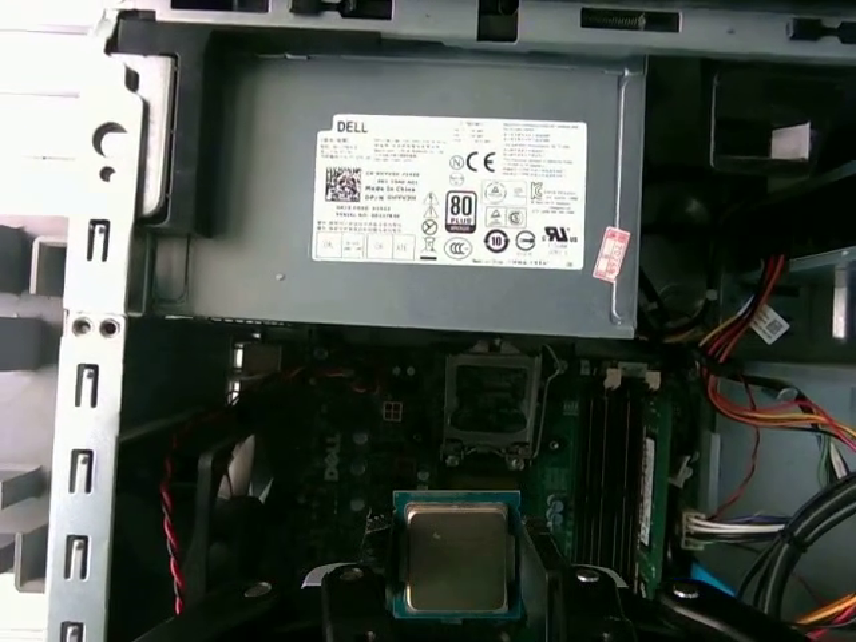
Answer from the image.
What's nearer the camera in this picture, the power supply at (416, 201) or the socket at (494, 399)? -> the power supply
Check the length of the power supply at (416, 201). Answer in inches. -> 4.8in
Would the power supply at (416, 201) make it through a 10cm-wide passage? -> yes
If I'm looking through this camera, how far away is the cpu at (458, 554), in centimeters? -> 15.4cm
